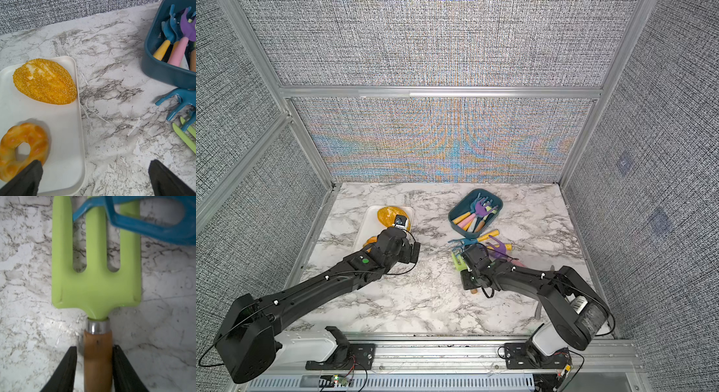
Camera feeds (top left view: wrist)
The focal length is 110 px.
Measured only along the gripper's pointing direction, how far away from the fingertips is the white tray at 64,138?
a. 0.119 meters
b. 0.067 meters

a. 0.119 meters

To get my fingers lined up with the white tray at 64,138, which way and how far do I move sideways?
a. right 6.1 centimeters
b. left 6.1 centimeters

b. left 6.1 centimeters

